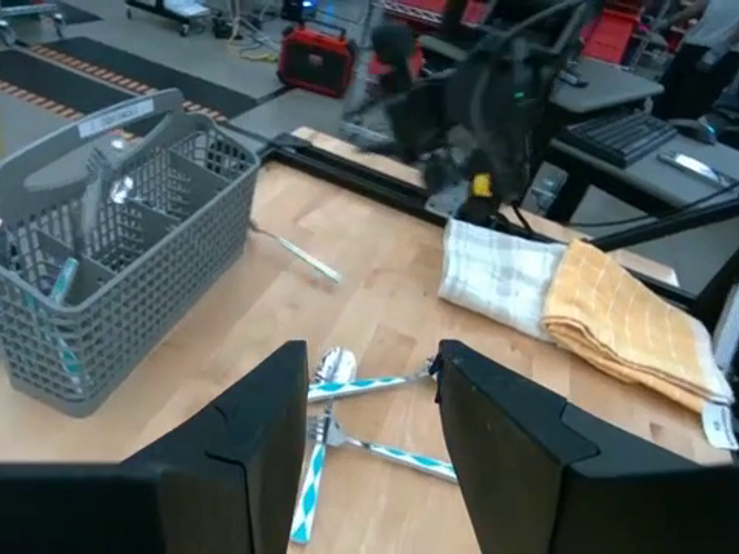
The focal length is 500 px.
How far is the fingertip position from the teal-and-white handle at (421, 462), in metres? Distance is 0.381 metres.
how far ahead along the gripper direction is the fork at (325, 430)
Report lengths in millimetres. 288 millimetres from the fingertips.
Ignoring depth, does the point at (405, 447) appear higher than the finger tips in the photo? No.
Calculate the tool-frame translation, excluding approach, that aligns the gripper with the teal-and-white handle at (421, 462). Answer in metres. Shift 0.077 metres right and 0.254 metres down.
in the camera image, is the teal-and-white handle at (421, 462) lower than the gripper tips Yes.
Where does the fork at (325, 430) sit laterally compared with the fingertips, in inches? About 0.4 inches left, I think.
